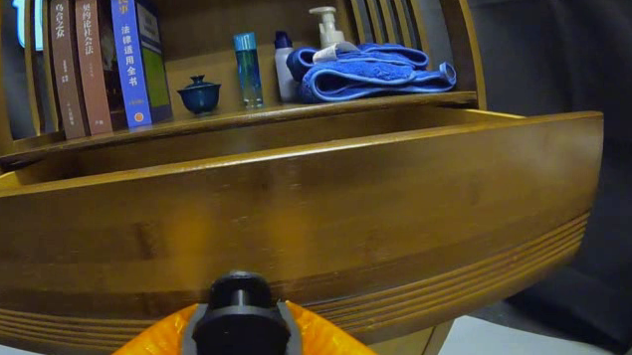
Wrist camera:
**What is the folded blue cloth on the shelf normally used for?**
A cloth like this is normally used for wiping or drying things.

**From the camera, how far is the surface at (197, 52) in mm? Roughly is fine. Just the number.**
553

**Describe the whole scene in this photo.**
A curved wooden drawer is pulled open beneath a wooden shelf. On the shelf are several upright books, a small dark teal lidded cup, some bottles and a folded blue cloth. Part of a black and orange gripper shows at the bottom of the view.

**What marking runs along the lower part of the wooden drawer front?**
Parallel horizontal grooves

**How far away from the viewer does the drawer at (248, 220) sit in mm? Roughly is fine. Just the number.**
125

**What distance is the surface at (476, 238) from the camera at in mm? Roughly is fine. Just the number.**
157

